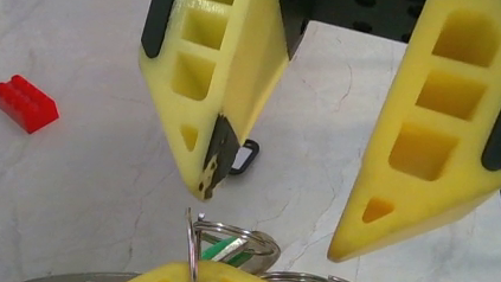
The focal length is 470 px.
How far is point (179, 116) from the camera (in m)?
0.113
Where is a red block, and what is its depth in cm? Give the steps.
Position in the image: (20, 100)
Endpoints: (12, 117), (37, 89)
Size in pixels = √((37 - 12)² + (117 - 89)²) = 38 px
Real size ≈ 3.4 cm
Distance = focal length · real size / size in pixels = 470 · 3.4 / 38 = 42.1 cm
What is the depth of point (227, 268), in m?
0.087
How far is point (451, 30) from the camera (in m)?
0.092
